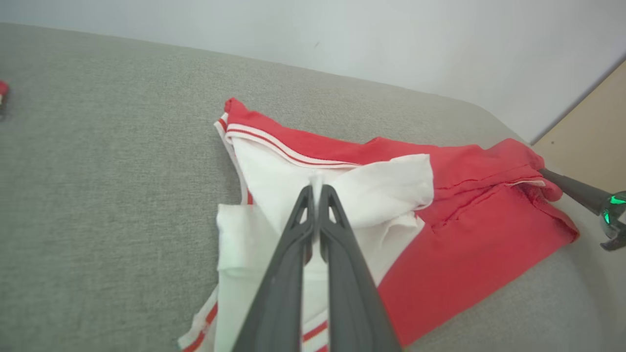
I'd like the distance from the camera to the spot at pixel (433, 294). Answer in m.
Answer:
~0.170 m
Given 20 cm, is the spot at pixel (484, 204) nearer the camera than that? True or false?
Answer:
false
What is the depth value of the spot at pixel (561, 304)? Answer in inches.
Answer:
~8.2 in
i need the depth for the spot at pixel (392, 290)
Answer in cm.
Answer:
~16.1 cm
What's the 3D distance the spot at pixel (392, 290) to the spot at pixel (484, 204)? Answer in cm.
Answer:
~16.8 cm
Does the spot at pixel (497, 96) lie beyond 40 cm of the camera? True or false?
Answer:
true
